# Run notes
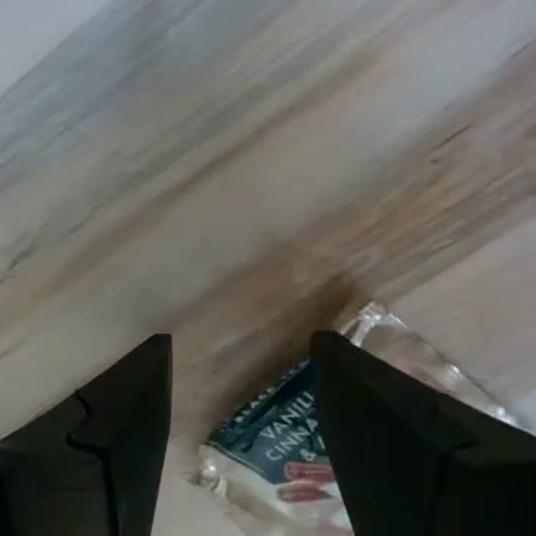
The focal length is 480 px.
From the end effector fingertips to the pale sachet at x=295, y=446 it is 3 cm.
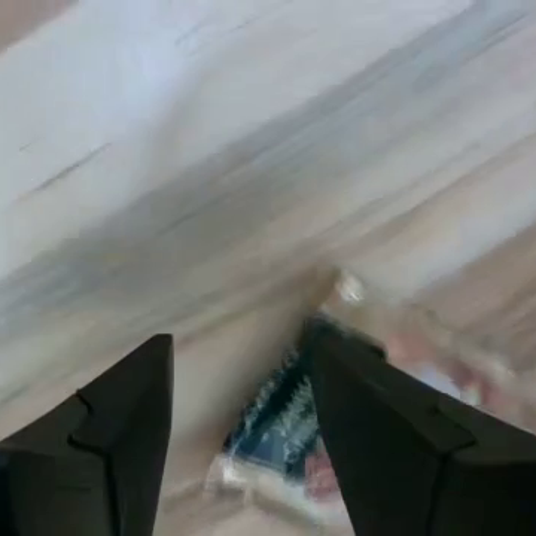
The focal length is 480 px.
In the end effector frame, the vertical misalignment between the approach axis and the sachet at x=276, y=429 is 3 cm down.
